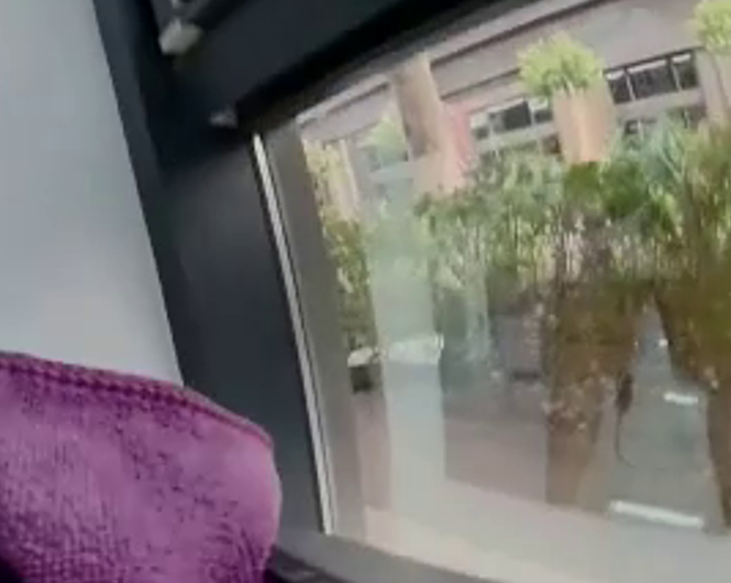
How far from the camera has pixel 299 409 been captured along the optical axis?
1.396ft

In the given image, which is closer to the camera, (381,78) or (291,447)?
(381,78)

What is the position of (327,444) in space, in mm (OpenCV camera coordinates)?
(-35, 169, 455)

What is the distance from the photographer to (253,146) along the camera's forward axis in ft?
1.247

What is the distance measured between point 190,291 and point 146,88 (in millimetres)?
177

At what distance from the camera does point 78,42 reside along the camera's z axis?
26.9cm

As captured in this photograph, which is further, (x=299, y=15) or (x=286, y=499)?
(x=286, y=499)

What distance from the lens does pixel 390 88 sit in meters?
0.311

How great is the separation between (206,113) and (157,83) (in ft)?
0.179

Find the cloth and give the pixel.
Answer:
[102, 551]

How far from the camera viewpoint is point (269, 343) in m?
0.392

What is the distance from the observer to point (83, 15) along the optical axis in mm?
272

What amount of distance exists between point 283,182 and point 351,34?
165 millimetres

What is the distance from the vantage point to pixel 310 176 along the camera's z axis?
1.220 ft

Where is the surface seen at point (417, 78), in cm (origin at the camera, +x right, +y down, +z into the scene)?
(4.5, -14.9, 29.8)

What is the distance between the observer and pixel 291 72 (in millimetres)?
277

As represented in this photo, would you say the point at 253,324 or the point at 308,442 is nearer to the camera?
the point at 253,324

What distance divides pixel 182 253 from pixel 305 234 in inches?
4.91
